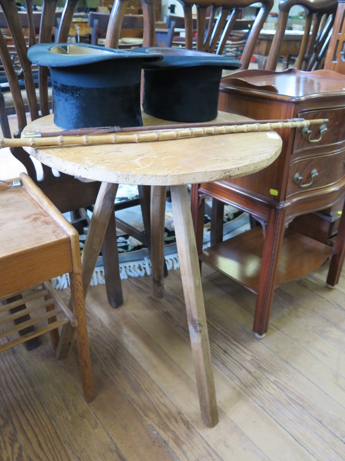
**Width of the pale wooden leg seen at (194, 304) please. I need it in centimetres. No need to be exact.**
Approximately 4 cm.

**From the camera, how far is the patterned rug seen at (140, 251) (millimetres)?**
Approximately 2205 mm.

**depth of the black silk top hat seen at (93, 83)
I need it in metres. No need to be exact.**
Approximately 1.21 m.

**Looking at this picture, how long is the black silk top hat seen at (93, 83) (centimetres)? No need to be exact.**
Approximately 27 cm.

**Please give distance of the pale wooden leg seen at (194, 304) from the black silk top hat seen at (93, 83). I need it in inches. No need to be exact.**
Approximately 22 in.

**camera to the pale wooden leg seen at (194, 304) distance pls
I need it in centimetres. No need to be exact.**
Approximately 136 cm.

